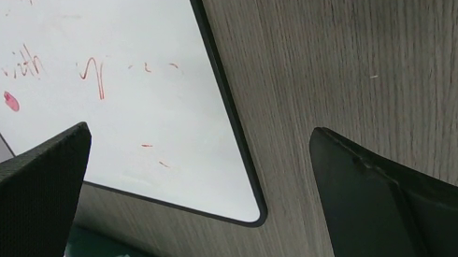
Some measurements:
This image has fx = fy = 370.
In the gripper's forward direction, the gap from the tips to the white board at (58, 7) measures 16.2 centimeters.
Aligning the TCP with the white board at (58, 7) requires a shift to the left.
